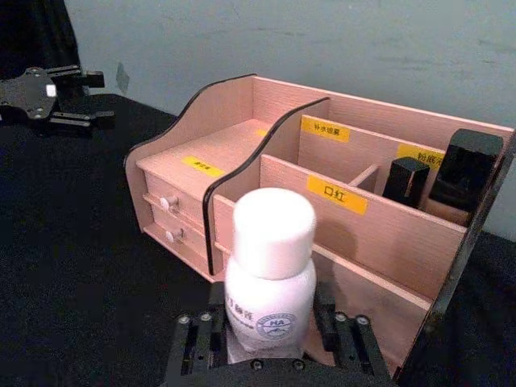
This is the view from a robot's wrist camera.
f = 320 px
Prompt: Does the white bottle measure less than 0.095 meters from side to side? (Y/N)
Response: Y

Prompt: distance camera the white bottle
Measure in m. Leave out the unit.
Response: 0.124

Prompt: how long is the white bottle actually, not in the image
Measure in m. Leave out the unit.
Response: 0.073

